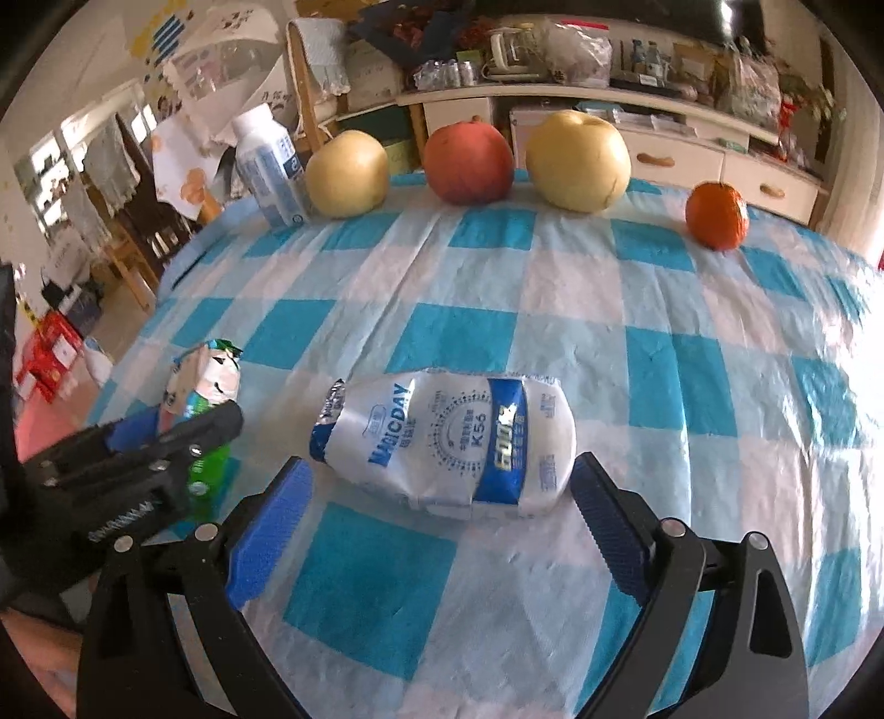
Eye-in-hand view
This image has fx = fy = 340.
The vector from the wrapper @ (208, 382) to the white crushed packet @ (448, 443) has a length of 4.9 in.
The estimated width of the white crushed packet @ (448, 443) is 1.9 in.
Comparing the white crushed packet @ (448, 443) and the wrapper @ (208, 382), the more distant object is the wrapper.
